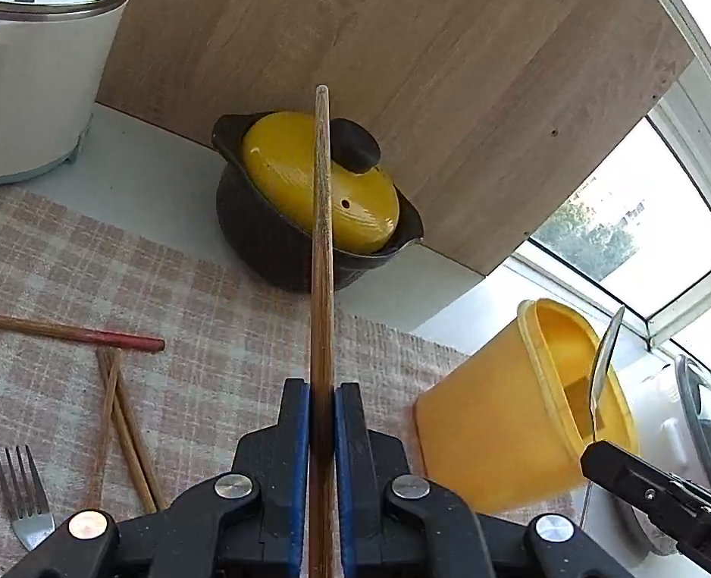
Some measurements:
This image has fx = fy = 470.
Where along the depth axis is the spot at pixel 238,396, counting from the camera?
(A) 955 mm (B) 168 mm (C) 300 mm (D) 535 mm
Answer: (C)
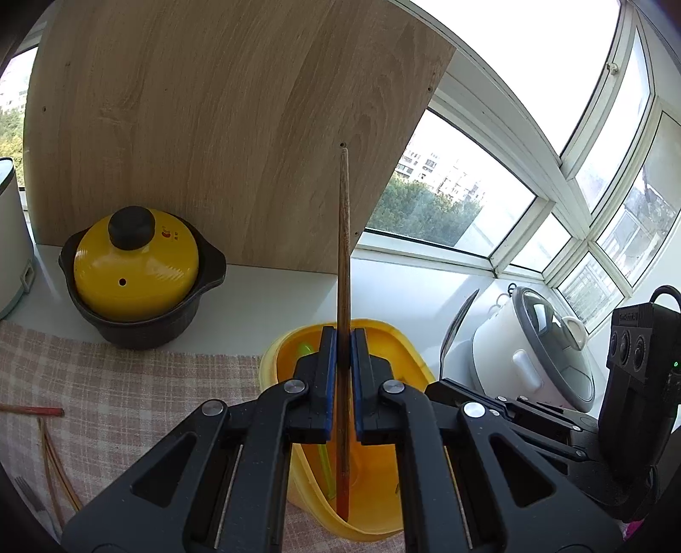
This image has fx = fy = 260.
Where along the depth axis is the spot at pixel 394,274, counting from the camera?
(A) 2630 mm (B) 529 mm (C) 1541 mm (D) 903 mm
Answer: (B)
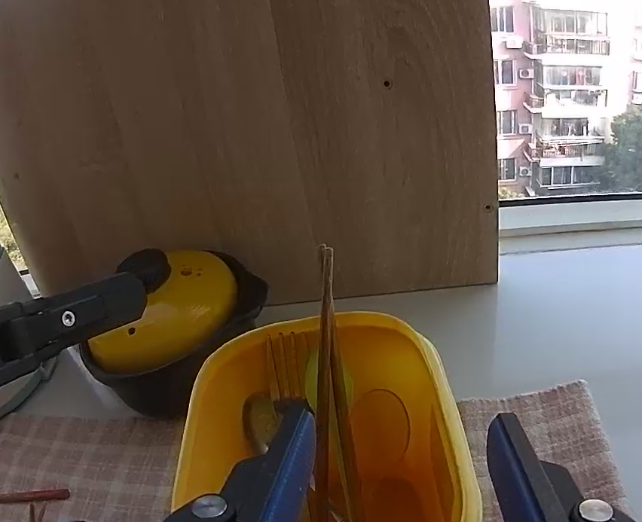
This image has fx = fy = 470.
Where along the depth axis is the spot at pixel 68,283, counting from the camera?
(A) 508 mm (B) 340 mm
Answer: (A)
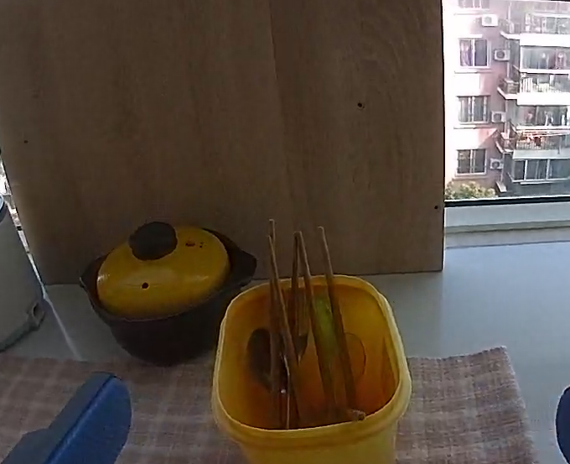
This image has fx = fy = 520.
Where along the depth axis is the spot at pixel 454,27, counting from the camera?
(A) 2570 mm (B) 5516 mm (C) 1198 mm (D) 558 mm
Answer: (D)
